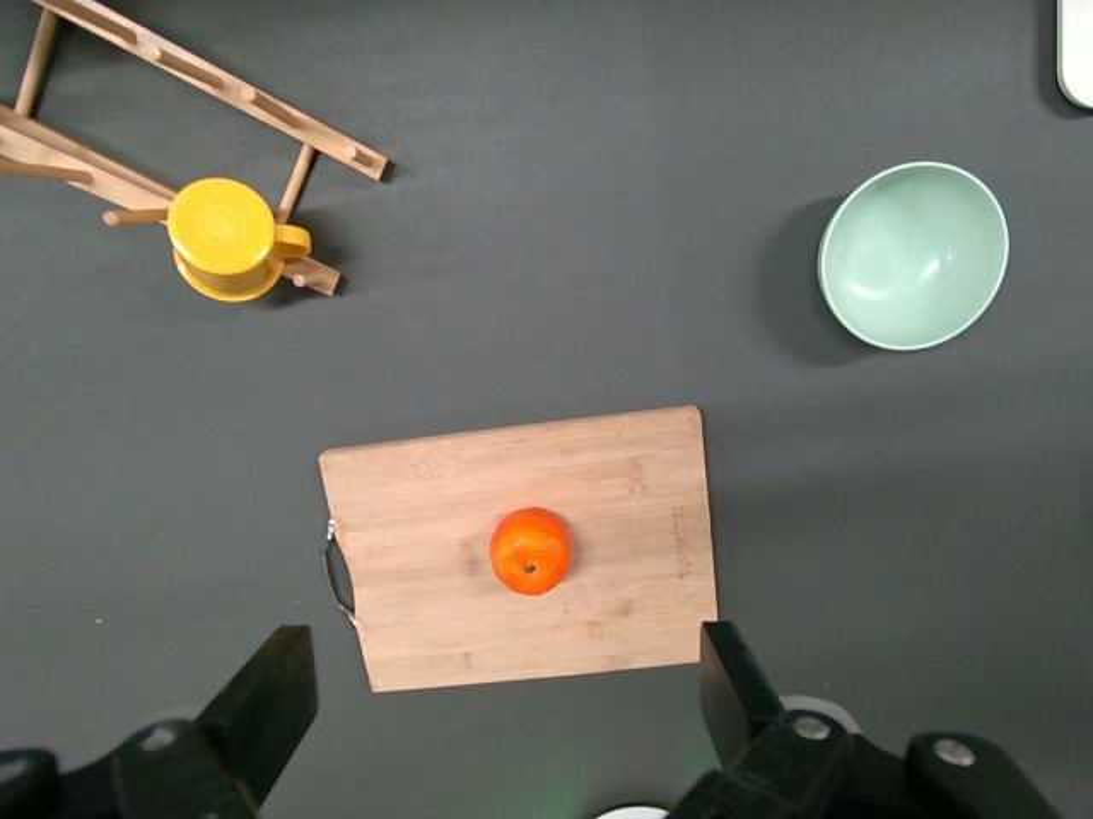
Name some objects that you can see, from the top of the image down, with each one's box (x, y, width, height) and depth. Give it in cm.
- wooden mug rack: [0, 0, 388, 295]; 50.4 cm
- light green bowl: [818, 162, 191, 188]; 52.0 cm
- yellow mug: [167, 177, 144, 125]; 44.6 cm
- wooden cutting board: [319, 406, 398, 285]; 58.6 cm
- orange fruit: [490, 507, 82, 88]; 52.9 cm

